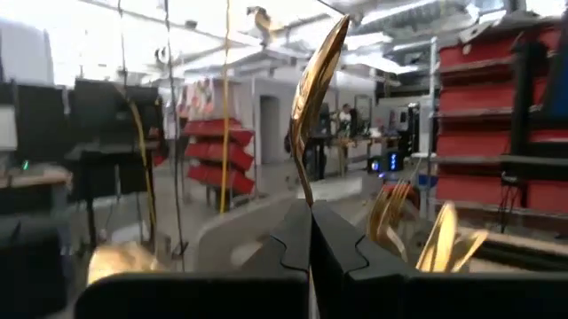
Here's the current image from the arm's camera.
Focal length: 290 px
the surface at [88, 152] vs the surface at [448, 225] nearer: the surface at [448, 225]
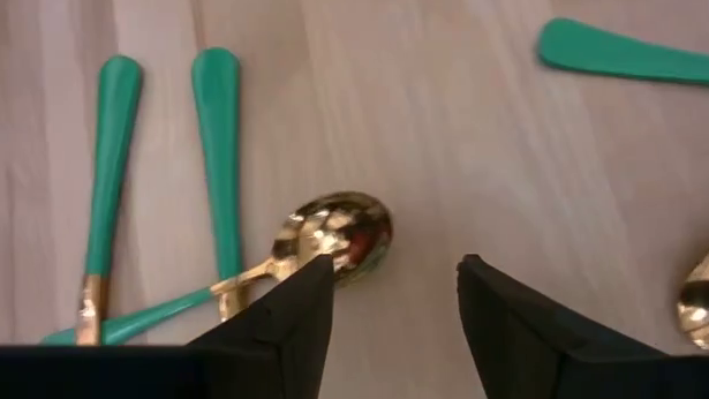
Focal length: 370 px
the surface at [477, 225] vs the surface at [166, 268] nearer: the surface at [477, 225]
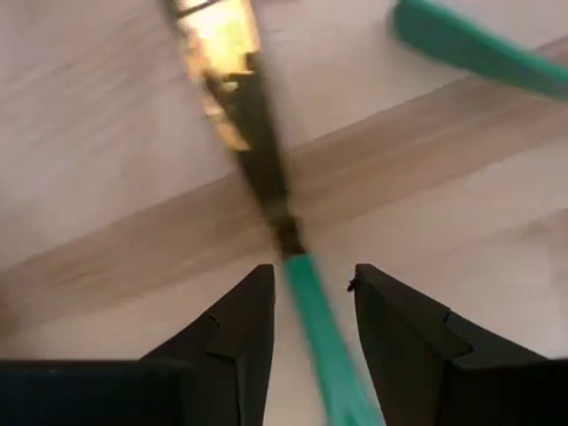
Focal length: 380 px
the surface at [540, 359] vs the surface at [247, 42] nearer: the surface at [540, 359]
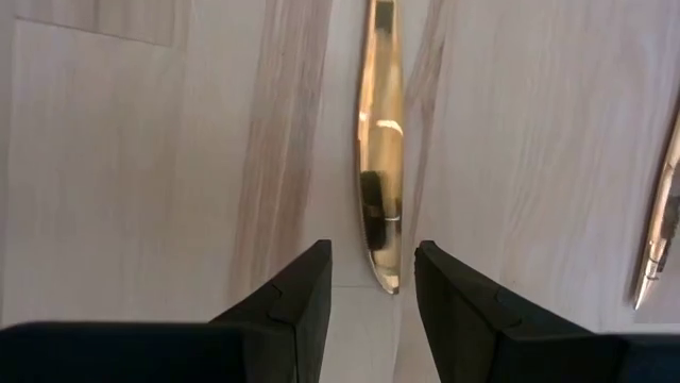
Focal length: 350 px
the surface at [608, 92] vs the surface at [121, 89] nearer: the surface at [121, 89]
